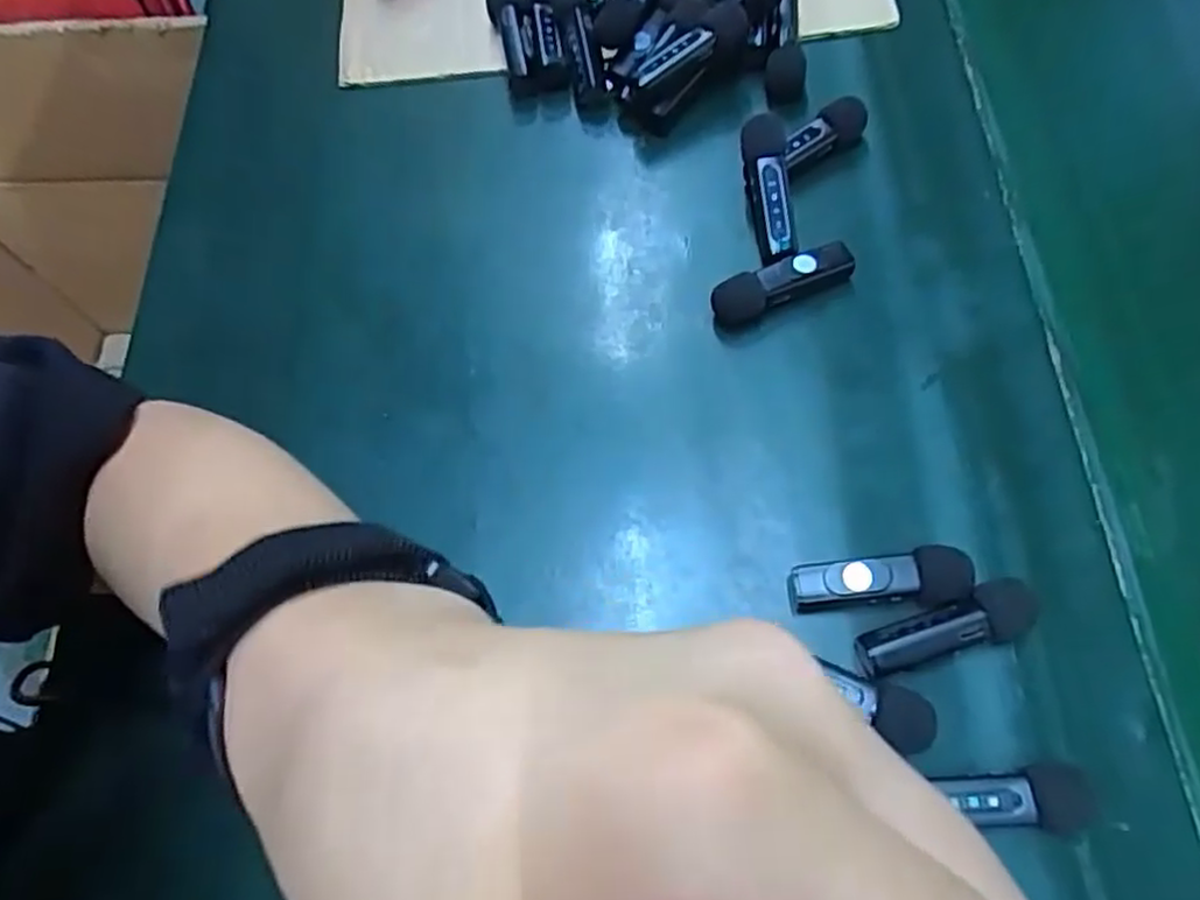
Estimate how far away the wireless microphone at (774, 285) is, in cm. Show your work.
Opposite edges: (713, 317), (853, 255)
Actual span parallel to the image plane ≈ 6.7 cm
Span in pixels = √((853 - 713)² + (317 - 255)²) = 153 px
Focal length ≈ 790 px
Depth = focal length × actual span / span in pixels = 790 × 6.7 / 153 = 34.6 cm
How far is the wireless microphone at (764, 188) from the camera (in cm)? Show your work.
Opposite edges: (761, 112), (776, 261)
Actual span parallel to the image plane ≈ 6.8 cm
Span in pixels = √((776 - 761)² + (261 - 112)²) = 150 px
Depth = focal length × actual span / span in pixels = 790 × 6.8 / 150 = 35.8 cm
